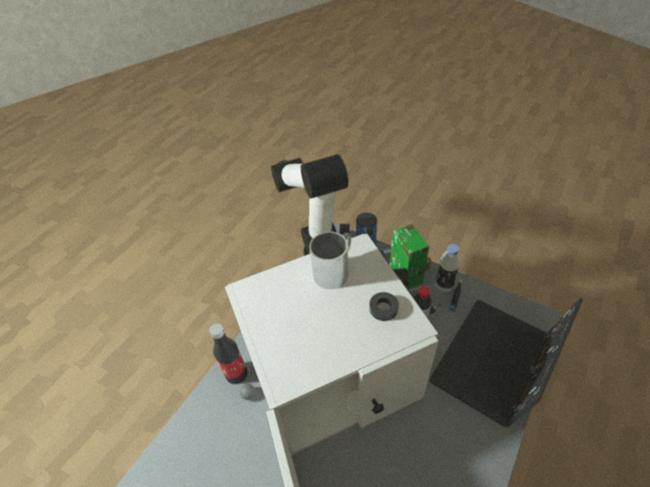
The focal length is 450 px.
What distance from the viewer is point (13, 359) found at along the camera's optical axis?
1.95 m

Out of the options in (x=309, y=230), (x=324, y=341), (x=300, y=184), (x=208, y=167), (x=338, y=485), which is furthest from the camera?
(x=208, y=167)

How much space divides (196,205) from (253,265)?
59.1 centimetres

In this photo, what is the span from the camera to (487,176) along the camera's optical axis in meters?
2.57

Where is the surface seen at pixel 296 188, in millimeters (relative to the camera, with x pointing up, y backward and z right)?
(319, -2594, -163)

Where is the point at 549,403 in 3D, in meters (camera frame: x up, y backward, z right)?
(-0.609, -1.696, 0.853)

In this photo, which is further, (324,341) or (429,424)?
(429,424)

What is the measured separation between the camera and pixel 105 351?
6.415 ft

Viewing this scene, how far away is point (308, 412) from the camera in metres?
1.10

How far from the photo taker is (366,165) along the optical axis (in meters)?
2.70

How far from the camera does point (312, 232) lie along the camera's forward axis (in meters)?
1.31

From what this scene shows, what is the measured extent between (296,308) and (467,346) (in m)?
0.51

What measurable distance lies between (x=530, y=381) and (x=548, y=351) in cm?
8.6

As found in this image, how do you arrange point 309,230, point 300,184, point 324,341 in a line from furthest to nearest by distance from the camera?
point 309,230 → point 300,184 → point 324,341

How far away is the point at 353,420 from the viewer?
1.08 m

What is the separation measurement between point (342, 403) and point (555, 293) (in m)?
1.36

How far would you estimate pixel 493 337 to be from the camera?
1.21 metres

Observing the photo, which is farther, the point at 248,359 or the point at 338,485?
the point at 248,359

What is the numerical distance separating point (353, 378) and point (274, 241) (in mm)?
1274

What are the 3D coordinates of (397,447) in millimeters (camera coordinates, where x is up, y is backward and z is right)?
(-481, -1051, 171)

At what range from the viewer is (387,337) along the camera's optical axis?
919mm

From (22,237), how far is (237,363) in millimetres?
2000

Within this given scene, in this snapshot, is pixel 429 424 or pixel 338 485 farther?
pixel 429 424
